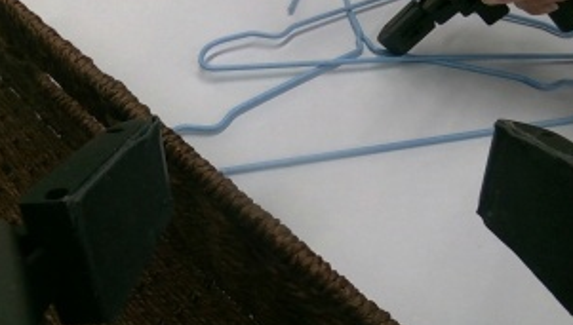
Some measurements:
the point at <176, 324> camera distance (inches): 8.2
the point at <377, 42> camera distance (inches): 14.0
the point at <520, 221> camera distance (inches): 3.5
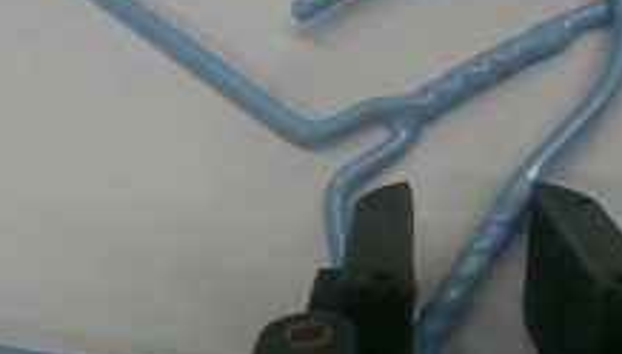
the point at <523, 84> camera distance (inches): 4.5
the point at <275, 24> camera distance (inches): 5.2
the point at <586, 349> camera distance (inches): 2.6
